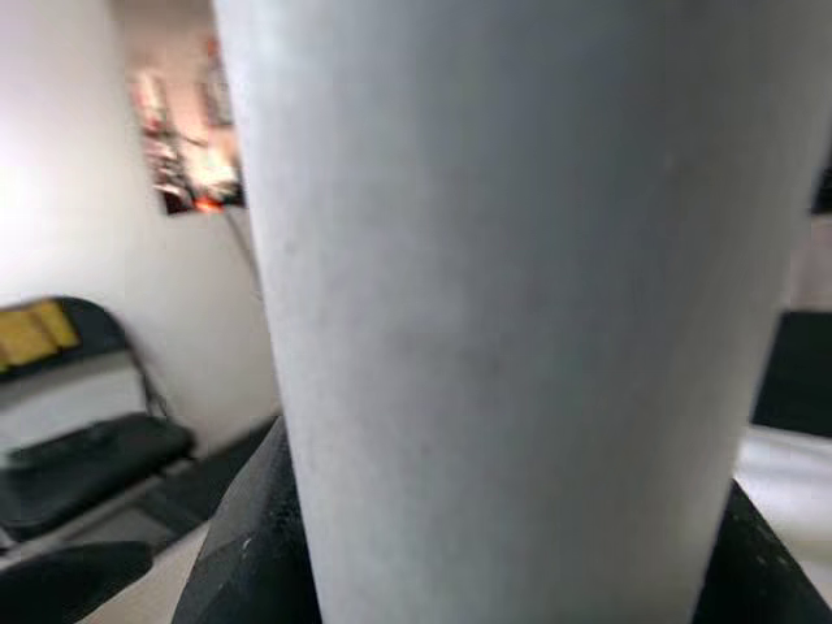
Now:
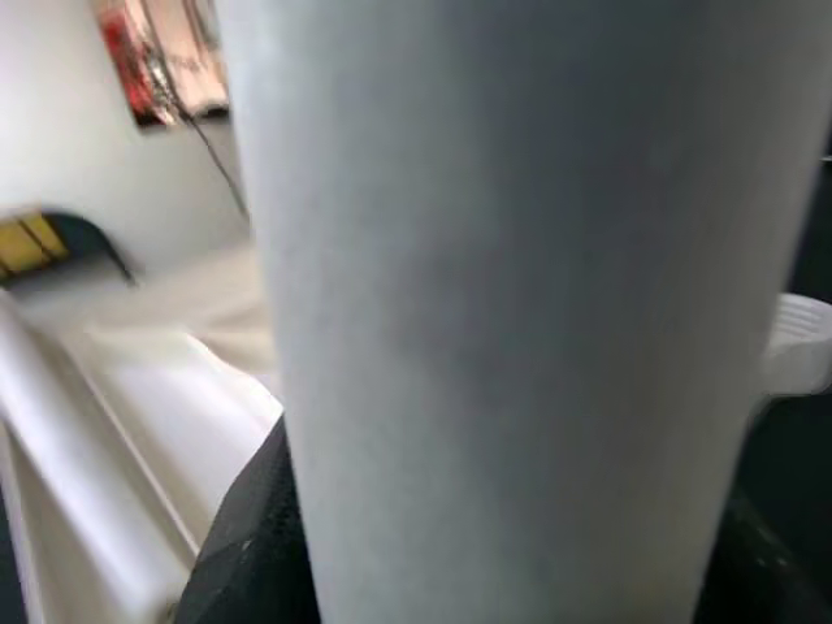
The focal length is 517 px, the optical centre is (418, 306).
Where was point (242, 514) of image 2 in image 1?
on the gripper
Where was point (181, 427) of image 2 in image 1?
out of view
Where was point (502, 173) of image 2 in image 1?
out of view
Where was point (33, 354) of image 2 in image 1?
out of view
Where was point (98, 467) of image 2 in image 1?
out of view
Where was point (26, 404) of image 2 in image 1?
out of view
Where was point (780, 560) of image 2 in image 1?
on the gripper
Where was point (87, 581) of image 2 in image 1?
out of view
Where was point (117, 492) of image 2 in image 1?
out of view
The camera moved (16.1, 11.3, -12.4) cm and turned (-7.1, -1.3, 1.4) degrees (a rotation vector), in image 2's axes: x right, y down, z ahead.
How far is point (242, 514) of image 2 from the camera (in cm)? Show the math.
In image 1: it moves with the camera, so can't triangulate
Estimated depth ≈ 6.5 cm
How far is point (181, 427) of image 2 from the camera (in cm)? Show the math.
In image 1: out of view, so can't triangulate
Estimated depth ≈ 26.8 cm
